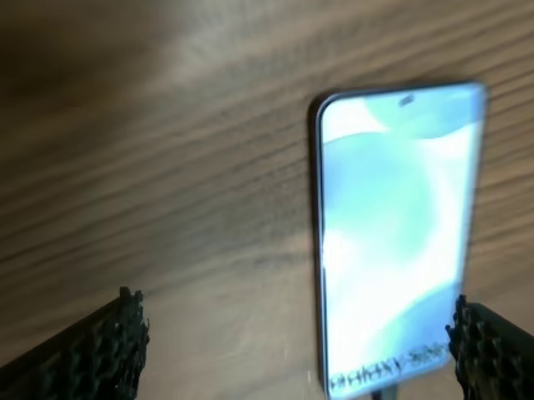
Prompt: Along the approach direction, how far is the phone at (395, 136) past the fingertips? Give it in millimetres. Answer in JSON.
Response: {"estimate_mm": 85}

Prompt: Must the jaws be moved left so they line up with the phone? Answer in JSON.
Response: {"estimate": false}

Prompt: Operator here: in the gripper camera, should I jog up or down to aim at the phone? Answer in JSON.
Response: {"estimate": "up"}

